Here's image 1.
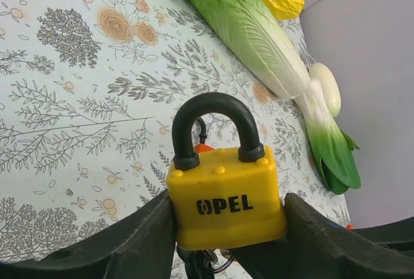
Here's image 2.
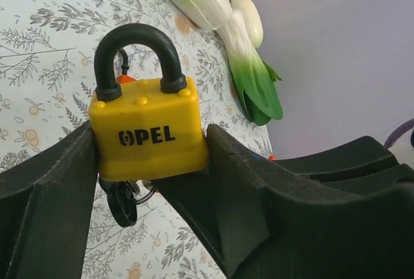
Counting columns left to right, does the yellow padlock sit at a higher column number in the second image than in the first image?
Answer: No.
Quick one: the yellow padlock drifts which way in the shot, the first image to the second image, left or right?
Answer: Left.
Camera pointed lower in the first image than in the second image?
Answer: No.
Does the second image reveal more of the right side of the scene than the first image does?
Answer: Yes.
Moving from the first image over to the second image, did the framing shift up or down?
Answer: Down.
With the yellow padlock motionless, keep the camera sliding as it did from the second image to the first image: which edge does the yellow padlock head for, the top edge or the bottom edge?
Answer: The bottom edge.
